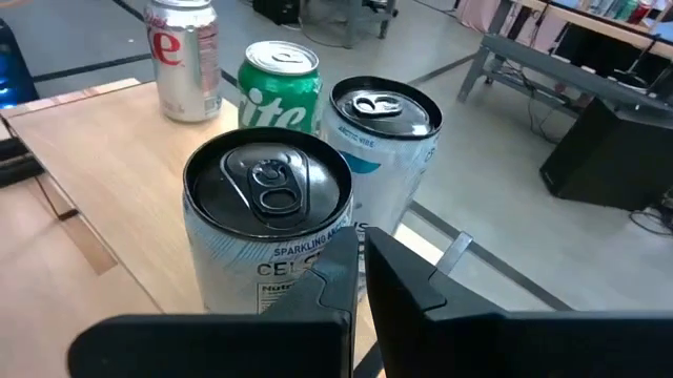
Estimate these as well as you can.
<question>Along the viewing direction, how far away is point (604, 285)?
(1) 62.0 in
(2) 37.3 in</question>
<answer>(1)</answer>
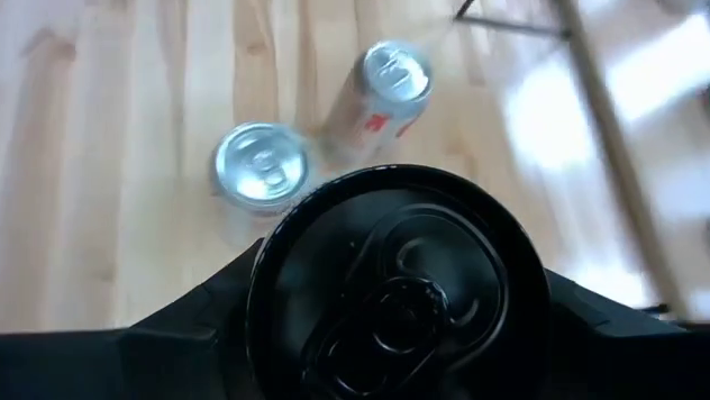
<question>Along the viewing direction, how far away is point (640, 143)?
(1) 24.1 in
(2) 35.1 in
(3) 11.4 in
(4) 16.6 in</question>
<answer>(3)</answer>
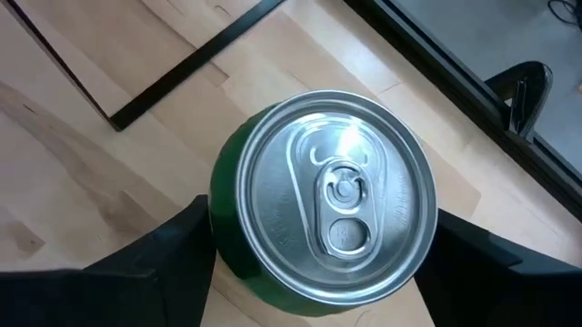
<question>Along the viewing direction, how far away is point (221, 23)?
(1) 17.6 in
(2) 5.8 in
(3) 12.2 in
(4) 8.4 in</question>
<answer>(4)</answer>
